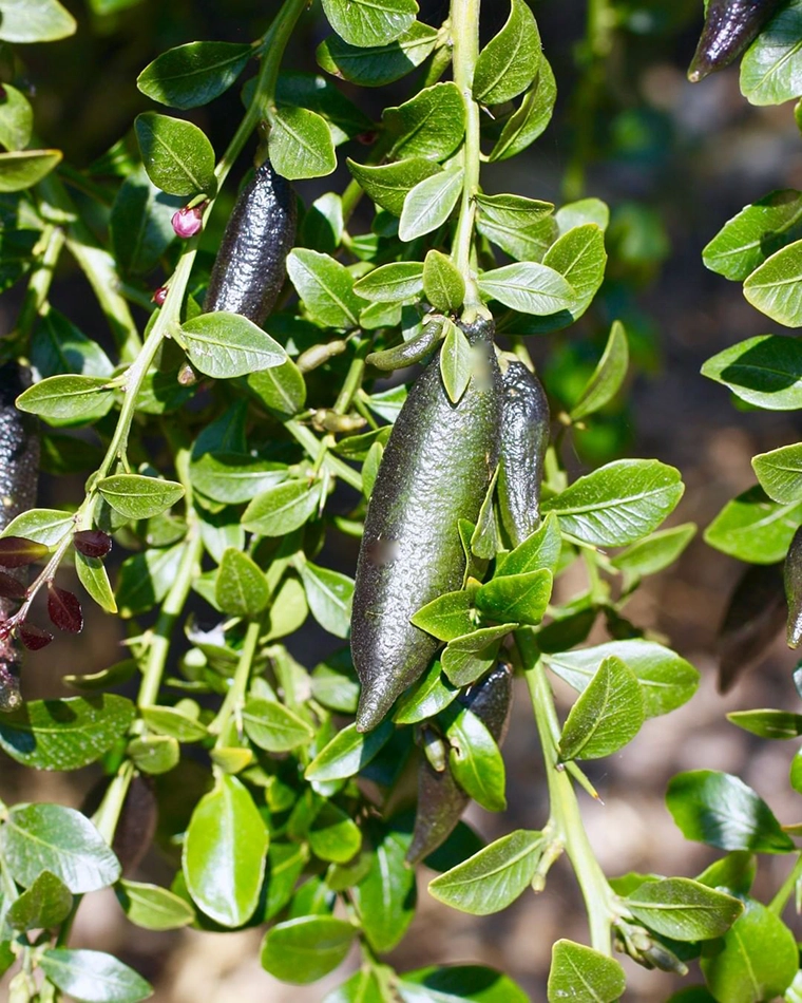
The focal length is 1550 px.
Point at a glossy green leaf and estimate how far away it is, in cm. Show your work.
Location: (645, 665)
Edges: (545, 656), (698, 683)
Size in pixels = sqrt((698 - 545)^2 + (683 - 656)^2) = 155 px
Real size: about 3.0 cm
Depth = focal length * real size / size in pixels = 1550 * 3.0 / 155 = 30.0 cm
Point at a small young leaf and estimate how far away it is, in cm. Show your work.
Location: (226, 853)
Edges: (225, 925), (226, 775)
Size in pixels = sqrt((226 - 225)^2 + (925 - 775)^2) = 150 px
Real size: about 3.0 cm
Depth = focal length * real size / size in pixels = 1550 * 3.0 / 150 = 31.0 cm
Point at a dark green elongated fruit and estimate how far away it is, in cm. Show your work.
Location: (421, 522)
Edges: (361, 731), (481, 319)
Size in pixels = sqrt((481 - 361)^2 + (731 - 319)^2) = 429 px
Real size: about 7.3 cm
Depth = focal length * real size / size in pixels = 1550 * 7.3 / 429 = 26.4 cm
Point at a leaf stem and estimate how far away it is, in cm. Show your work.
Location: (566, 803)
Edges: (521, 632), (610, 952)
Size in pixels = sqrt((610 - 521)^2 + (952 - 632)^2) = 332 px
Real size: about 6.2 cm
Depth = focal length * real size / size in pixels = 1550 * 6.2 / 332 = 28.9 cm
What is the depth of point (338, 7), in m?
0.28
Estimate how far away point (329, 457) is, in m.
0.31
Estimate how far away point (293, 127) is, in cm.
28.3
